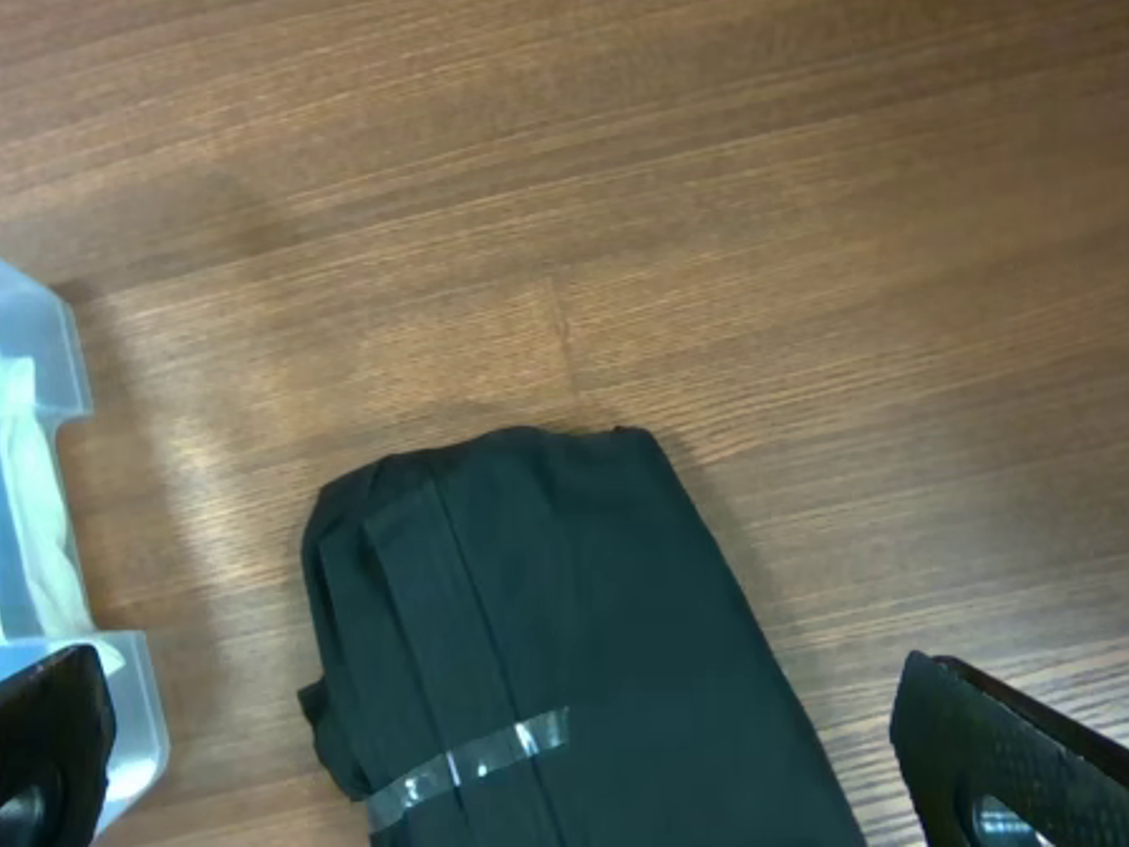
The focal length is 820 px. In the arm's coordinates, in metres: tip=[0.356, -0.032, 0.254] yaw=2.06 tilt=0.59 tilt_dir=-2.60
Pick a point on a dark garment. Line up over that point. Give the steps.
Dark garment: pixel (520, 583)
Going straight down, the gripper lands at: (545, 574)
Gap right in the image ≈ -0.010 m
Gap up in the image ≈ -0.004 m
Image right, in the arm's axes = (cos(yaw), sin(yaw)) = (cos(2.06), sin(2.06)) = (-0.470, 0.883)
Image up, in the arm's axes = (-sin(yaw), cos(yaw)) = (-0.883, -0.470)
Move = gap right × image right + gap up × image up = -0.010 × (-0.470, 0.883) + (-0.004) × (-0.883, -0.470) = (0.008, -0.007) m
Goal = tip + move = (0.356, -0.032) + (0.008, -0.007) = (0.364, -0.039) m
Length of the move = √(0.008² + (-0.007)²) = 0.011 m
Lined up before moving (within 0.02 m)? 0.011 < 0.02, so yes
